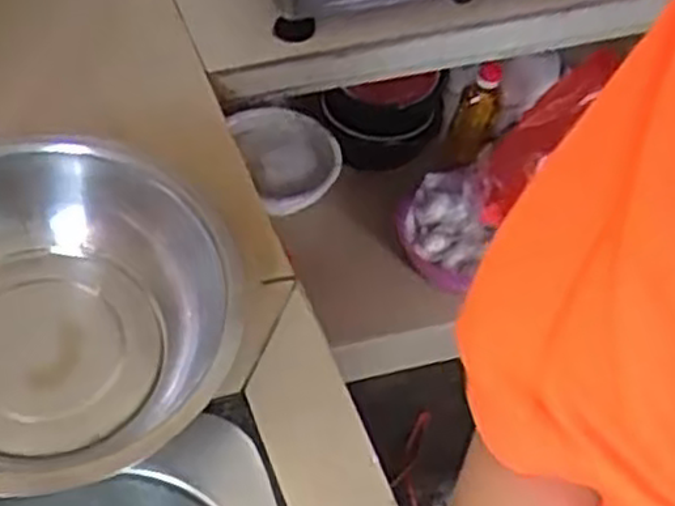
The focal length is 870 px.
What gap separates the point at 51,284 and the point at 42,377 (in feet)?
0.27

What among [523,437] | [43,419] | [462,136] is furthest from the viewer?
[462,136]

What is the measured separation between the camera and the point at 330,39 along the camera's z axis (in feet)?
2.76

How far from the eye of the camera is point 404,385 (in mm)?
1379

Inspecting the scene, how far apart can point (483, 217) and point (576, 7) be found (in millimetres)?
491

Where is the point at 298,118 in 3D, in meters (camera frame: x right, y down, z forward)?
(-0.068, -0.207, 1.381)

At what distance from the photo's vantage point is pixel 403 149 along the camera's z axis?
1.47 meters

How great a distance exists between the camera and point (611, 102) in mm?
294

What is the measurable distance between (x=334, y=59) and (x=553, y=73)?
666 mm

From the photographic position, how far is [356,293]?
4.494ft

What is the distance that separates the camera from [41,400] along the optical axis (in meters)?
0.57

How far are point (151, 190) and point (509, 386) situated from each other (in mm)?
359

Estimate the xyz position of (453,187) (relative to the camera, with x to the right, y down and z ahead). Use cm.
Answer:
(15.9, -9.5, 138.5)

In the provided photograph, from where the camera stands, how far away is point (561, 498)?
0.32 metres

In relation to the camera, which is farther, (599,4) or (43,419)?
(599,4)

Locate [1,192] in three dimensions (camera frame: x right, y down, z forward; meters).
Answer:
(-0.250, -0.046, 0.615)

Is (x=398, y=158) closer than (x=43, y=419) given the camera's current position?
No

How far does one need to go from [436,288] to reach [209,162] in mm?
614

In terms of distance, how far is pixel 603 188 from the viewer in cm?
29.3

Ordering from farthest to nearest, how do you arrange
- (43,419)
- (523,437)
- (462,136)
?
(462,136), (43,419), (523,437)

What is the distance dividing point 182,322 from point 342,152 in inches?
33.50

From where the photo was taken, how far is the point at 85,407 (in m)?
0.58
